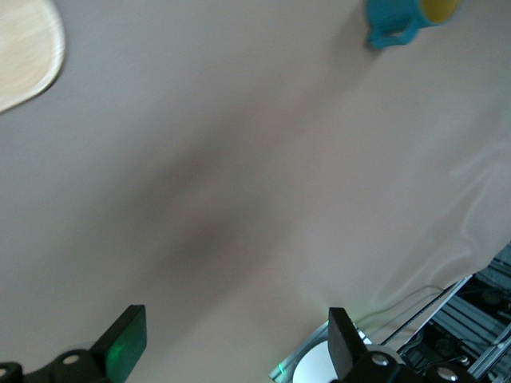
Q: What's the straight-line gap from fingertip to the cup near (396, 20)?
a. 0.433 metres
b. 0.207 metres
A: a
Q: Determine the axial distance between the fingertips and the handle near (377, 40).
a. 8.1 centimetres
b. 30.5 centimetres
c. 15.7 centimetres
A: b
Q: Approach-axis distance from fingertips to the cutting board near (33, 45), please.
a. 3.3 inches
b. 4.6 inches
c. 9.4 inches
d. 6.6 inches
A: d
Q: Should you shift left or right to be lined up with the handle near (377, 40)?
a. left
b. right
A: b
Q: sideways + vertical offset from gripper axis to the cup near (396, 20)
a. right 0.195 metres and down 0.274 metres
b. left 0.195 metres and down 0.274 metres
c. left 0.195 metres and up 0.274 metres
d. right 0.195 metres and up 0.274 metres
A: d
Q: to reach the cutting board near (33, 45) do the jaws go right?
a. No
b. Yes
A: a
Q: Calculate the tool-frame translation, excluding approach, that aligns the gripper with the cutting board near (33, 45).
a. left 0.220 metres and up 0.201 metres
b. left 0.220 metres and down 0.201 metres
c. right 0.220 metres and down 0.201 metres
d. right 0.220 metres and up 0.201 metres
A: a
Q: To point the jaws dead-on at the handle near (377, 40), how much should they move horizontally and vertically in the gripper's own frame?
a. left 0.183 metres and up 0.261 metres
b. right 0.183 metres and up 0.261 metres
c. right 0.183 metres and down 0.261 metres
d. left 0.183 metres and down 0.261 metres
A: b
